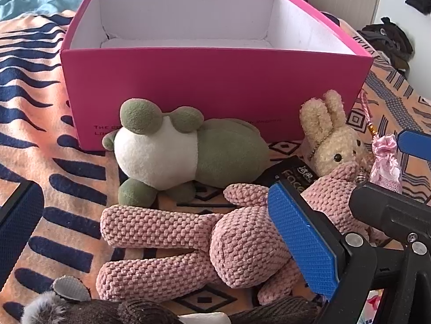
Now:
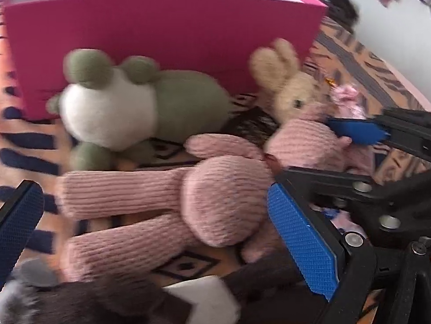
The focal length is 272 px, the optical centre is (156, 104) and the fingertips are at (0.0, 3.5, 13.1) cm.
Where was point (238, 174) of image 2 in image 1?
[260, 227]
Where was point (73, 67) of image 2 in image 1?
[124, 116]
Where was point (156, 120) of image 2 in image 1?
[196, 166]
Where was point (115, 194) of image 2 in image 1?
[150, 230]
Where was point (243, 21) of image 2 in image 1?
[290, 76]
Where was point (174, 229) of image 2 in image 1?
[198, 267]
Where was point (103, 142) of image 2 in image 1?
[147, 181]
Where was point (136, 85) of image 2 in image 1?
[181, 134]
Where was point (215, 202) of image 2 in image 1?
[236, 249]
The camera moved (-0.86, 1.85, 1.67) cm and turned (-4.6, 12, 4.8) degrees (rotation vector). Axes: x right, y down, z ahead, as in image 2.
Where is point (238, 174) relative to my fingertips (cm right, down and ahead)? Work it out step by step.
Match in image 1: (260, 227)
Lens distortion: too large to triangulate
Depth by eye ≈ 14.5 cm
Right of the camera ≈ 4.6 cm
Down from the camera ≈ 3.9 cm
From the fingertips = (right, down, depth) - fingertips = (4.6, 3.9, 14.5) - (0.0, 3.5, 13.1) = (4.6, 0.4, 1.4) cm
Between the fingers? maybe
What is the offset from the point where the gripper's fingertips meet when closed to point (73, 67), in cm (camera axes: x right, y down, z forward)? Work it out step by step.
Match in image 1: (124, 116)
Lens distortion: small
With the camera's turn undone = (124, 116) rotated by (4.6, -12, -4.8) degrees = (64, 99)
Disparity in y = 99 - 67 = 32 px
Pixels from centre = 99 - 104 = -5 px
Depth = (focal length × move down - pixels from centre × move ahead) / disparity = (272 × 1.85 - (-5) × 1.67) / 32 = (503.2 - (-8.35)) / 32 = 511.55 / 32 = 16.0 cm
Right of the camera ≈ -5.1 cm
Down from the camera ≈ -2.3 cm
From the fingertips = (right, down, depth) - fingertips = (-5.1, -2.3, 16.0) - (0.0, 3.5, 13.1) = (-5.1, -5.8, 2.9) cm
Between the fingers? no
